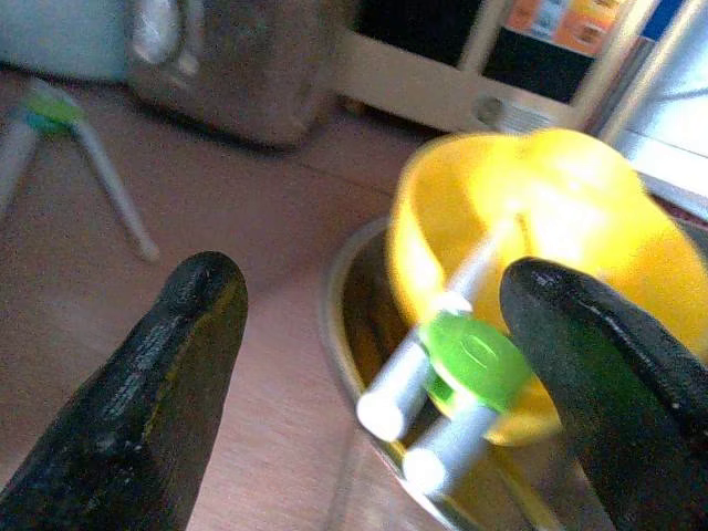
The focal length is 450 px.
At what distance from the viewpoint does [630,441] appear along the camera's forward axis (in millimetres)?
65

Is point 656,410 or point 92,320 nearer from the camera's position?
point 656,410

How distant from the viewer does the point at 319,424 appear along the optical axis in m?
0.141

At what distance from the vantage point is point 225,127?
0.835ft

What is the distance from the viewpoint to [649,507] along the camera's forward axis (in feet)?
0.204

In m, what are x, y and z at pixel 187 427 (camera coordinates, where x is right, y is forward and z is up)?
(-0.026, 0.068, -0.024)

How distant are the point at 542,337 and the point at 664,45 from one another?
0.295 meters

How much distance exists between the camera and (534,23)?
282mm

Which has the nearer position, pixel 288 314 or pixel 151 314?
pixel 151 314

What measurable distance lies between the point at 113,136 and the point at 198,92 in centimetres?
5.0

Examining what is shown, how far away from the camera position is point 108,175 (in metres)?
0.203

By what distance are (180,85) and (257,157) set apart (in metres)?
0.055

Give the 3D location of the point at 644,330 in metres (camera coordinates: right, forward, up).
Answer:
(0.044, 0.068, -0.009)

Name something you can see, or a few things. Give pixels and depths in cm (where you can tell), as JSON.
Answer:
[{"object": "metal dish", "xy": [355, 333]}, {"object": "green hinge", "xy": [471, 358], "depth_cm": 9.3}, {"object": "brown bench", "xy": [132, 288], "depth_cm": 16.3}, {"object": "yellow bowl", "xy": [554, 254]}]

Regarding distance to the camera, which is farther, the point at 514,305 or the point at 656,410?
the point at 514,305

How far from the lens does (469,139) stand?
17.8 centimetres

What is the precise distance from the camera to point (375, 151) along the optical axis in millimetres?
304

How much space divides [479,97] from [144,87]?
0.216 m
